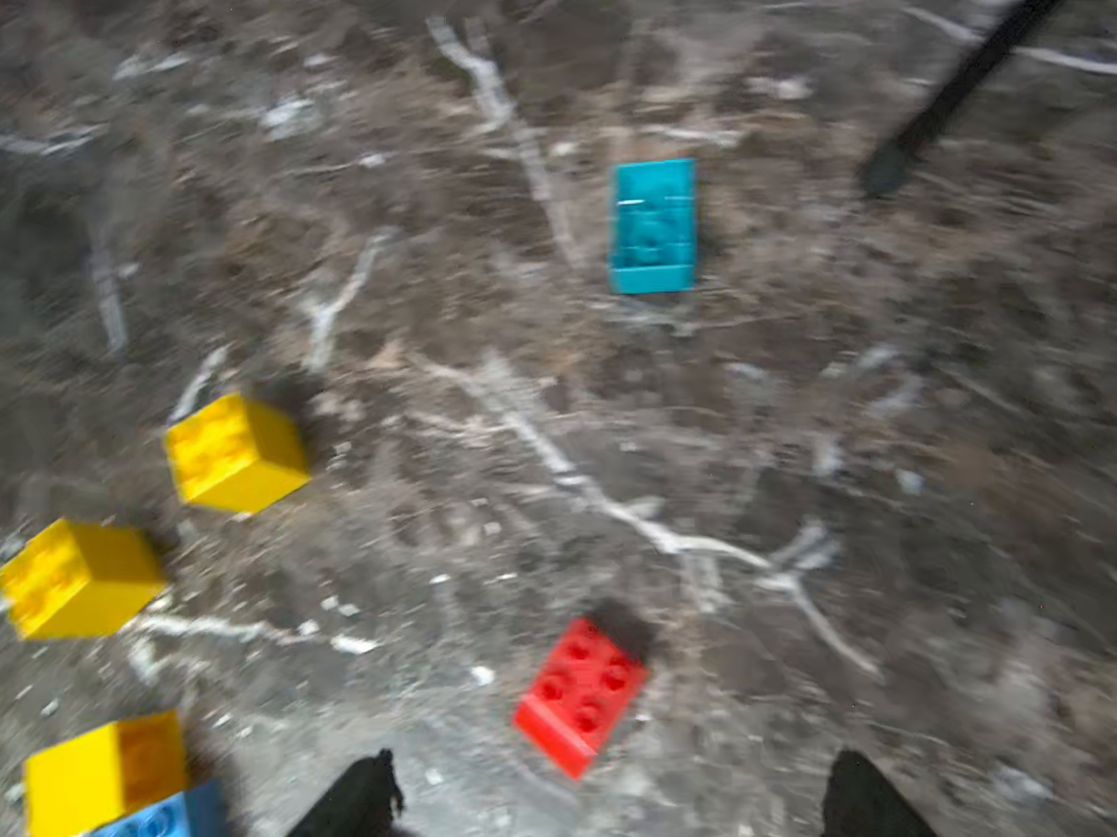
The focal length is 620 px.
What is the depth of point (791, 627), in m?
0.236
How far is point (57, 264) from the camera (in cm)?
33.5
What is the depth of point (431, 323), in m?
0.290
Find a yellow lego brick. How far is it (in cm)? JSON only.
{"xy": [236, 454], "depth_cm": 24.5}
